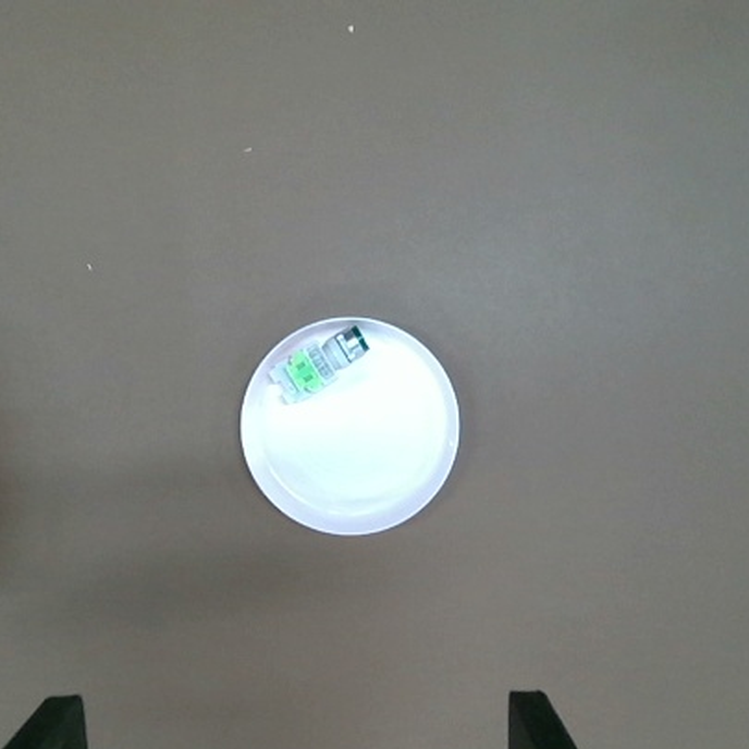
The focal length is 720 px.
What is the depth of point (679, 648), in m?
0.634
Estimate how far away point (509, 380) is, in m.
0.611
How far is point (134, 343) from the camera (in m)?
0.615
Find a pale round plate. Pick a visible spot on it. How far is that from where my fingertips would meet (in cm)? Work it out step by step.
Where the fingertips would meet: at (297, 707), depth ~ 16.4 cm
Pale round plate: at (354, 457), depth ~ 61.9 cm
Ahead = object depth - fingertip depth = 61.9 - 16.4 = 45.5 cm
Right of the fingertips ~ 1.9 cm
Down from the fingertips ~ -5.0 cm
Total distance = sqrt(ahead**2 + right**2 + down**2) = sqrt(45.5**2 + 1.9**2 + (-5.0)**2) = 45.8 cm
